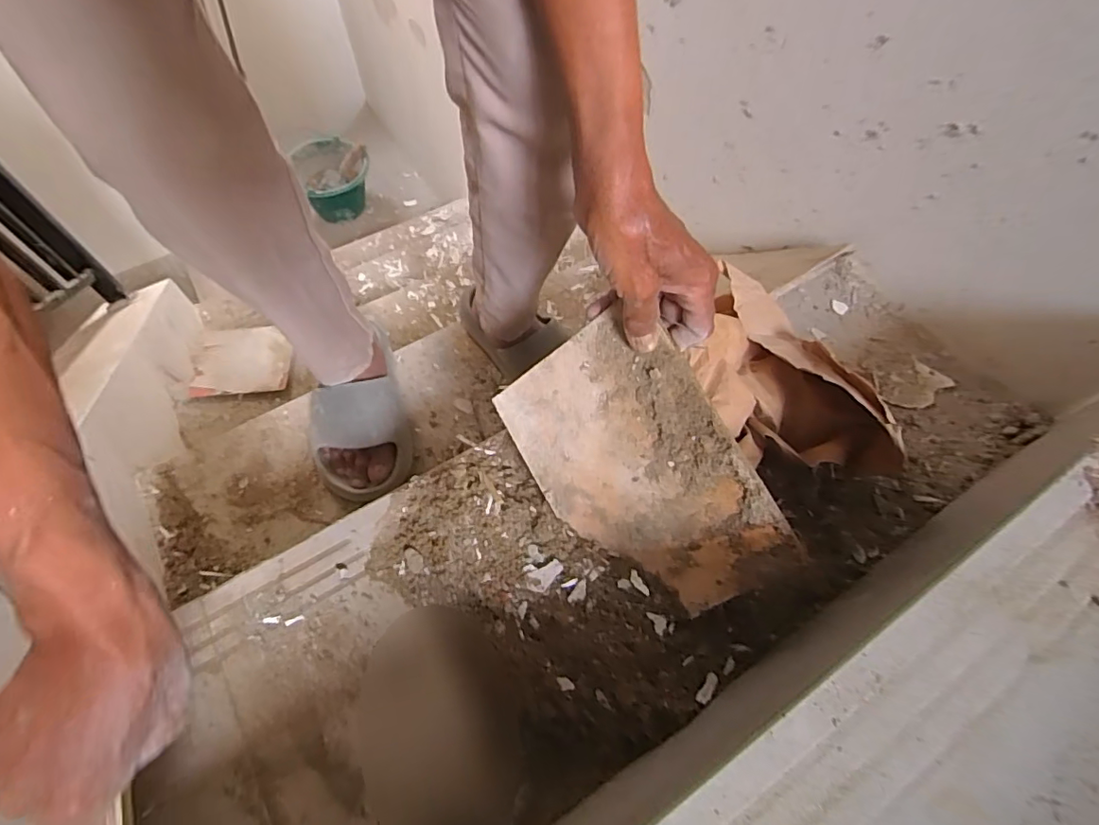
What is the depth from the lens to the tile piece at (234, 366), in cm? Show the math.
Edges: (195, 364), (293, 357)
Real size parallel to the image plane: about 18.1 cm
Size in pixels = sqrt((293 - 195)^2 + (364 - 357)^2) = 98 px
Focal length: about 530 px
Distance = focal length * real size / size in pixels = 530 * 18.1 / 98 = 97.9 cm
